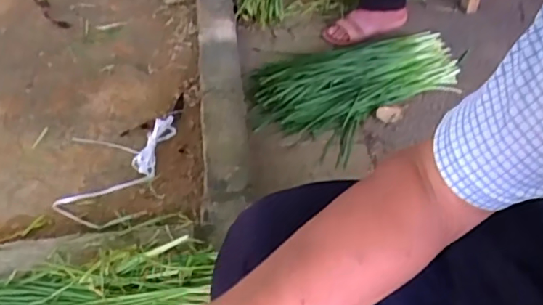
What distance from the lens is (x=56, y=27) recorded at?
1219 millimetres

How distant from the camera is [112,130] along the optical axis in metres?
1.02

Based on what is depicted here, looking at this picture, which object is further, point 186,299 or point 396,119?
point 396,119

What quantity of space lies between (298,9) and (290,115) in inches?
15.70

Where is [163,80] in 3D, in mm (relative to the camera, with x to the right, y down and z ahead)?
(-225, -151, 1144)

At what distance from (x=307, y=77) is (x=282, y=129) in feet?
0.44

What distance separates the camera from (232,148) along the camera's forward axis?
0.98 metres

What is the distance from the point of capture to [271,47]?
1344mm

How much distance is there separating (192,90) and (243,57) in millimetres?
238

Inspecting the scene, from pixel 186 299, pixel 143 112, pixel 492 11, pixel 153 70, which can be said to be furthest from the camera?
pixel 492 11

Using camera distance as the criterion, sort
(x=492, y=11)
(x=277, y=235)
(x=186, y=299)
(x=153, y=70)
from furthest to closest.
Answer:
(x=492, y=11) > (x=153, y=70) > (x=186, y=299) > (x=277, y=235)

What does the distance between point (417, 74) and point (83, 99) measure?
0.71 metres

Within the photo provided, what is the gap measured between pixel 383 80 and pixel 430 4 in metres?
0.39

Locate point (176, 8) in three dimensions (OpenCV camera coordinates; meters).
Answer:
(-0.221, -0.337, 1.282)

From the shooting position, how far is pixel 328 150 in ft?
3.67

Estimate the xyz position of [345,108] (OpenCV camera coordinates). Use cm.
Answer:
(15.6, -9.3, 116.3)

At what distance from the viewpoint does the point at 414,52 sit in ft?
4.00

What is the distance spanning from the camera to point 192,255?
777mm

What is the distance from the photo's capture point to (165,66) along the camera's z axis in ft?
3.83

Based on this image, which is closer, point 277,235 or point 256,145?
point 277,235

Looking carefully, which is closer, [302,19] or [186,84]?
[186,84]

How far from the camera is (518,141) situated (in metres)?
0.33

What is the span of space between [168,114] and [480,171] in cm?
79.1
